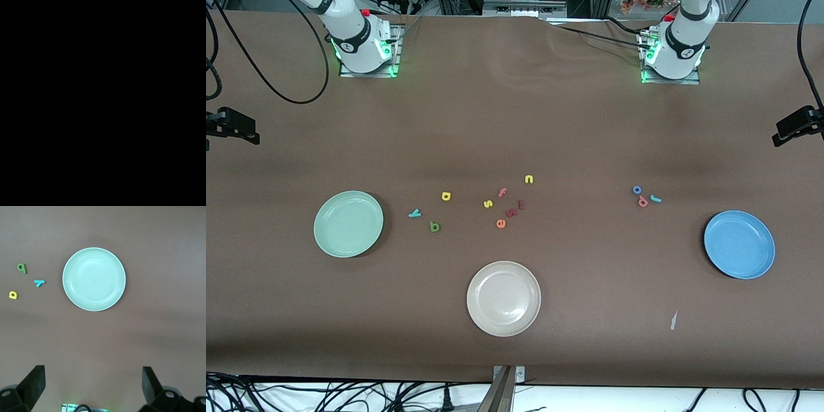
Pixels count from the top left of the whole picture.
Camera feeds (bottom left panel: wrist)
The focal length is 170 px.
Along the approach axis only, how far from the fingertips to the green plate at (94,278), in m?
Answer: Roughly 0.394m.
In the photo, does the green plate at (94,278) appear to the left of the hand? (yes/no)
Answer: Yes.
